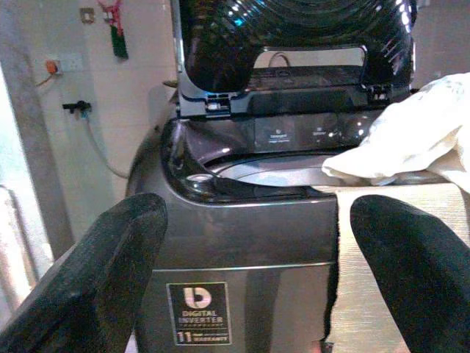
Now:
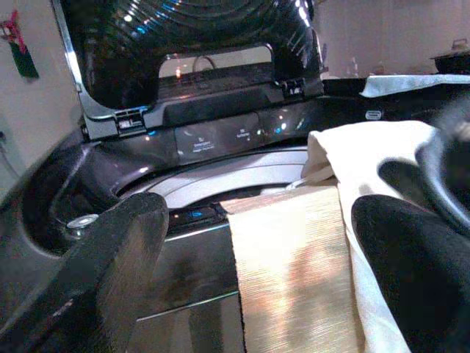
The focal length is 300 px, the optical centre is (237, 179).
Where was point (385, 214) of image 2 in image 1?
on the gripper
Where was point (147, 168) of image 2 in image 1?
[228, 149]
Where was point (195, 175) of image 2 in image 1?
[265, 165]
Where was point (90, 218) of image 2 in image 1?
[205, 176]
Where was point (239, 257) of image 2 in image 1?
[344, 231]
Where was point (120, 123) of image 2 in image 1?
[209, 105]
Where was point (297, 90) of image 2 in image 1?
[382, 96]
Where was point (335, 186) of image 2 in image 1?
[447, 183]
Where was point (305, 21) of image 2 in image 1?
[406, 27]
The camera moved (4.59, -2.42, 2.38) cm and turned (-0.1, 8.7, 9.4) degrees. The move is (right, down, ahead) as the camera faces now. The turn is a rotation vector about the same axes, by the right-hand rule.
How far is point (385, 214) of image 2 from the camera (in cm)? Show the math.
Match in image 1: it moves with the camera, so can't triangulate
Depth by eye ≈ 8.4 cm
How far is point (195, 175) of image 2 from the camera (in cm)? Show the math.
Match in image 1: (265, 165)
Lens distortion: small
Without the rotation = (265, 165) rotated by (0.1, -8.7, -9.4) degrees = (217, 164)
Disparity in x = 217 − 195 = 22 px
Pixels from centre = 217 − 237 = -20 px
Depth = (focal length × move right − pixels from centre × move ahead) / disparity = (300 × 4.59 − (-20) × 2.38) / 22 = (1377 − (-47.6)) / 22 = 1424.6 / 22 = 64.8 cm
